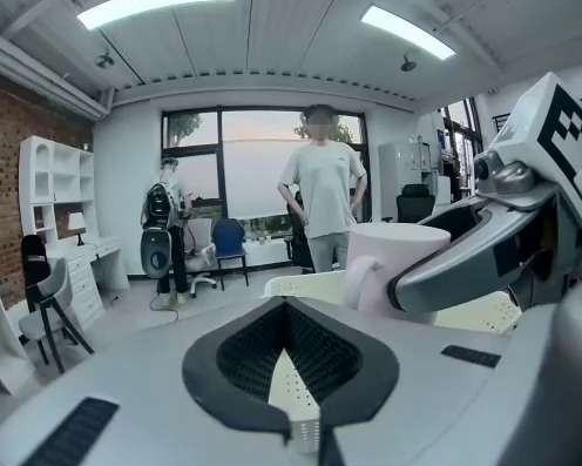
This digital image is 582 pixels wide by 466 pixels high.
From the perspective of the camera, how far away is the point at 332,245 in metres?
1.354

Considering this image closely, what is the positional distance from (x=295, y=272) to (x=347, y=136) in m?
2.531

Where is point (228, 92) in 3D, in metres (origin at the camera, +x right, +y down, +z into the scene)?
(-0.886, -1.993, 1.969)

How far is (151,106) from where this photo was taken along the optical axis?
174.6cm

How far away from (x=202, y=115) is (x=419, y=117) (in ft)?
13.877

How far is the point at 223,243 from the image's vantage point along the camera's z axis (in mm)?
2262

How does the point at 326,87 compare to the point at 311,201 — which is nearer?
the point at 311,201

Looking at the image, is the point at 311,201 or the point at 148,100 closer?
the point at 311,201

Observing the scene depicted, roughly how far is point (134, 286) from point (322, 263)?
98.89 inches

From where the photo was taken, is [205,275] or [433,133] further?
[433,133]

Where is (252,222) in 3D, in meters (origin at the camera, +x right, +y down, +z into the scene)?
(-0.598, -0.160, 2.742)

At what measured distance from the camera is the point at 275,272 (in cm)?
250.3

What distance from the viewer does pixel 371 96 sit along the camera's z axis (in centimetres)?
241.5

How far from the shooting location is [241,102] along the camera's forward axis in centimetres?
223.2

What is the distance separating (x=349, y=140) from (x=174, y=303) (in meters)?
3.620

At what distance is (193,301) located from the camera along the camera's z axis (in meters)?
1.790

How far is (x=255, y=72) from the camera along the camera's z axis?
1868 mm
